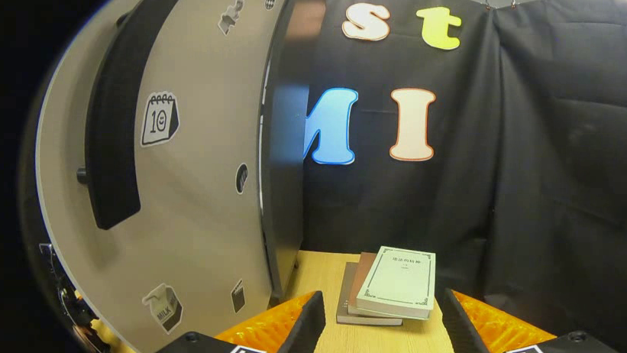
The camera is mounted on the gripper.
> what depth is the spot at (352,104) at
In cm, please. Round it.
roughly 79cm
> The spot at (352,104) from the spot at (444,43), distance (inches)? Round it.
roughly 18in
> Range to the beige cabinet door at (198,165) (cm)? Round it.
roughly 23cm
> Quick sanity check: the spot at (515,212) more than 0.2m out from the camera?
yes
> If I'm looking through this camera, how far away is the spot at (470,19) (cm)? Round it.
roughly 65cm
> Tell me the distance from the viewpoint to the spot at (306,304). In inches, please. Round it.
roughly 5in
